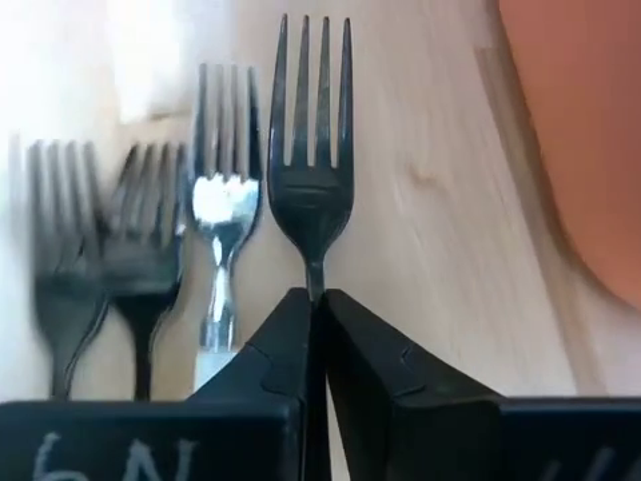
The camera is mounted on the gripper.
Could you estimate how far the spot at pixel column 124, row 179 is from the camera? 0.133 m
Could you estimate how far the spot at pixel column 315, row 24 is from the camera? 0.157 m
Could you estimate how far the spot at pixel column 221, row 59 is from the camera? 0.150 m
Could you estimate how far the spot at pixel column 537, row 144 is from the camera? 0.157 m
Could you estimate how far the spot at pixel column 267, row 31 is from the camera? 0.155 m
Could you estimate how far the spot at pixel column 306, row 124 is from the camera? 0.126 m
